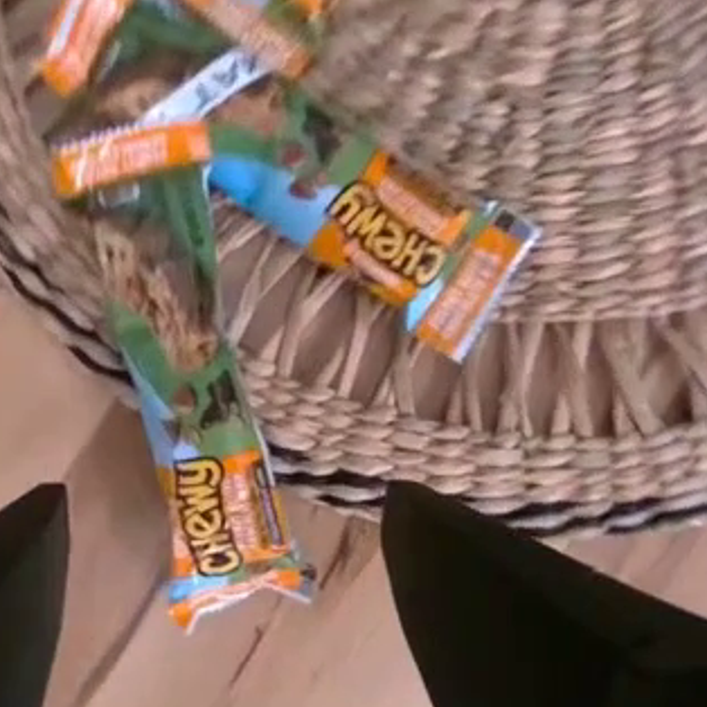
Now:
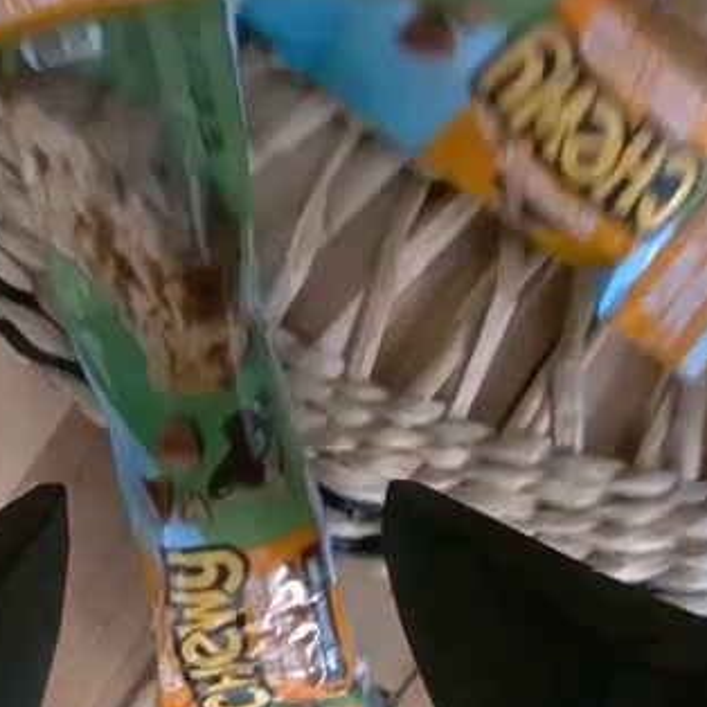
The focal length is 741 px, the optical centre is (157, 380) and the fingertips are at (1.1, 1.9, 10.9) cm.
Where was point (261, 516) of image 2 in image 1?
[229, 440]
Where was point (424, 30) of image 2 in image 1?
[301, 186]
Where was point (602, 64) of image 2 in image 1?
[389, 203]
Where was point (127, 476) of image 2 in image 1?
[151, 427]
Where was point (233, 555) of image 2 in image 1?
[214, 462]
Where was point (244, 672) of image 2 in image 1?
[223, 539]
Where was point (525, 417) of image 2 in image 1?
[381, 396]
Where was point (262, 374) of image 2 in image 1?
[226, 361]
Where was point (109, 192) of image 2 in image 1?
[145, 267]
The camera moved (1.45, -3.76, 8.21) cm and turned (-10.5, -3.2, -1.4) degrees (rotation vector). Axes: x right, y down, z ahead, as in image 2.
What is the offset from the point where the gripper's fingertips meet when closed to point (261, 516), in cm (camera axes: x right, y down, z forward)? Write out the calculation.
Same point in image 1: (229, 440)
Lens distortion: small
Without the rotation = (229, 440) rotated by (10.5, 3.2, 1.4) degrees = (271, 306)
Parallax in y = 306 − 516 = -210 px
Pixels from centre = 306 − 380 = -74 px
Depth = (focal length × move down − pixels from centre × move ahead) / parallax = (741 × (-3.76) − (-74) × 8.21) / (-210) = (-2786.16 − (-607.54)) / (-210) = -2178.62 / (-210) = 10.4 cm
Right of the camera = (x − centre x) × depth / focal length = (261 − 157) × 10.4 / 741 = 1.5 cm
Down from the camera = (y − centre y) × depth / focal length = (516 − 380) × 10.4 / 741 = 1.9 cm
Offset = (right, down, depth) − fingertips = (1.5, 1.9, 10.4) − (1.1, 1.9, 10.9) = (0.4, 0.0, -0.5) cm
Between the fingers? yes
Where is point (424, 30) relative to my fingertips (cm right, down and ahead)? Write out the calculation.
Same point in image 1: (301, 186)
Lens distortion: small
Without the rotation = (301, 186) rotated by (10.5, 3.2, 1.4) degrees = (363, 33)
Parallax in x = 363 − 424 = -61 px
Pixels from centre = 363 − 157 = 206 px
Depth = (focal length × move right − pixels from centre × move ahead) / parallax = (741 × 1.45 − 206 × 8.21) / (-61) = (1074.45 − 1691.26) / (-61) = -616.81 / (-61) = 10.1 cm
Right of the camera = (x − centre x) × depth / focal length = (424 − 157) × 10.1 / 741 = 3.6 cm
Down from the camera = (y − centre y) × depth / focal length = (30 − 380) × 10.1 / 741 = -4.8 cm
Offset = (right, down, depth) − fingertips = (3.6, -4.8, 10.1) − (1.1, 1.9, 10.9) = (2.5, -6.7, -0.8) cm
Between the fingers? no
